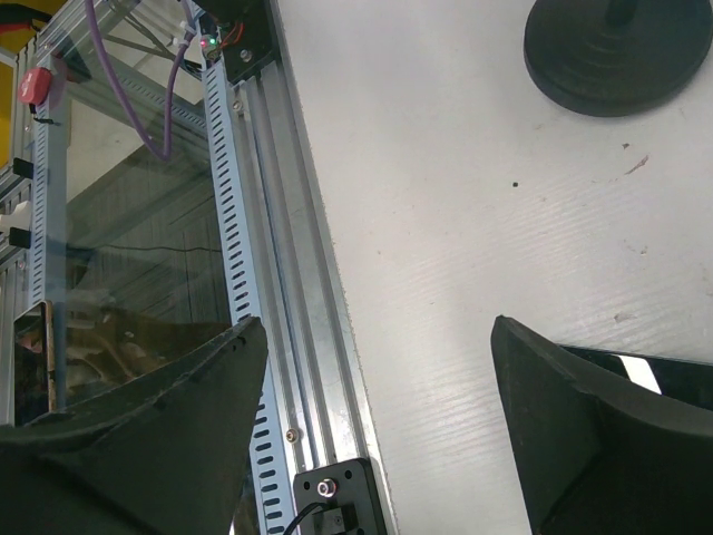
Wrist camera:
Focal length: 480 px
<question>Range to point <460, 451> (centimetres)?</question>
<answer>32.0 centimetres</answer>
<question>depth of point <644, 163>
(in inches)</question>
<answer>11.6 inches</answer>
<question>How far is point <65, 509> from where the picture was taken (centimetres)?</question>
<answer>5.9 centimetres</answer>
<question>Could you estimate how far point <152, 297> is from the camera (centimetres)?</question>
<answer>57.8 centimetres</answer>
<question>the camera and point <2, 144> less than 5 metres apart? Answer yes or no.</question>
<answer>yes</answer>
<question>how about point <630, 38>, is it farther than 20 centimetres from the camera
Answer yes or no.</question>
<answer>yes</answer>
